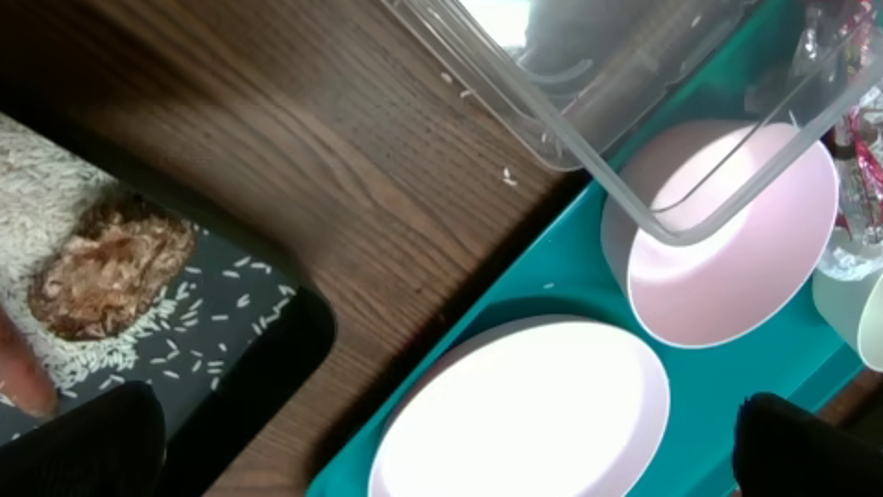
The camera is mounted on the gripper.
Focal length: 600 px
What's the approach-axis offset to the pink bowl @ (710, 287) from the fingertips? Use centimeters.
20.8 centimeters
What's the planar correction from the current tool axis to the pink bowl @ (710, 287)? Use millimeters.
right by 144 millimeters, down by 116 millimeters
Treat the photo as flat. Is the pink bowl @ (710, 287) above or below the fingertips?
above
